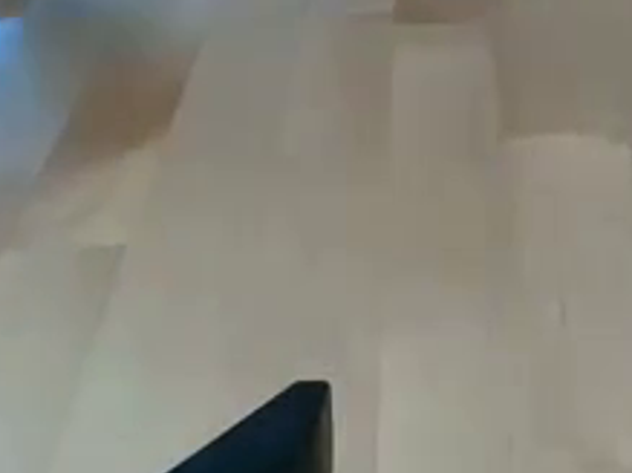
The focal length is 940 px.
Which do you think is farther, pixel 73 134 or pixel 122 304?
pixel 73 134

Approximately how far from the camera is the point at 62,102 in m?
0.42

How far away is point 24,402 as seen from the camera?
0.29m

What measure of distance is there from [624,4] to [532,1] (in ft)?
0.14

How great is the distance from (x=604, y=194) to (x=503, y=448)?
120mm

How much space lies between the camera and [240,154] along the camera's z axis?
1.231ft

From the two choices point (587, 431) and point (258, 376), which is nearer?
point (587, 431)

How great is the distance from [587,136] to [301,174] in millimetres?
111

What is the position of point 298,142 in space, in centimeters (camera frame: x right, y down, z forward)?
(-0.6, -3.7, 37.6)

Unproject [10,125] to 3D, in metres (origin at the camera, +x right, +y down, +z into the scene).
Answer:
(-0.130, -0.047, 0.414)

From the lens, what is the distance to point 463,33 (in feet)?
1.41

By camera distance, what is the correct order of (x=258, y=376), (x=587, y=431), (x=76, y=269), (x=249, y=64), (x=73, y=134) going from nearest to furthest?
(x=587, y=431) < (x=258, y=376) < (x=76, y=269) < (x=73, y=134) < (x=249, y=64)

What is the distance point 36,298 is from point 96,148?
8.9 cm

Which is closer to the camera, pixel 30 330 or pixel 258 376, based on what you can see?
pixel 258 376

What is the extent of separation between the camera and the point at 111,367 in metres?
0.29

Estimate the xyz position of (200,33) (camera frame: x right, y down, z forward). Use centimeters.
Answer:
(-5.4, -9.7, 45.9)

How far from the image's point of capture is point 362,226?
33.0cm

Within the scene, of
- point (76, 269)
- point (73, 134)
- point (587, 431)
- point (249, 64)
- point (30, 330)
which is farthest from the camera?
point (249, 64)

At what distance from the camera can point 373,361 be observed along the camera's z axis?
280mm

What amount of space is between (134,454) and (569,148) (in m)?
0.20

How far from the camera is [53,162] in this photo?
0.39 meters

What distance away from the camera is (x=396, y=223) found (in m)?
0.33
